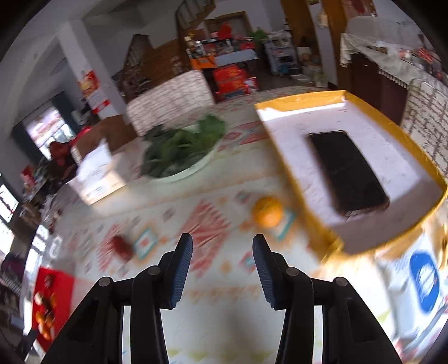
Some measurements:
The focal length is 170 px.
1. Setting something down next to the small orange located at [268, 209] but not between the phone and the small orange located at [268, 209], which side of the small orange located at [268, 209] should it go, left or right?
left
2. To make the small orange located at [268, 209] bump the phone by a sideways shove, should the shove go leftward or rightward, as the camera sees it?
rightward
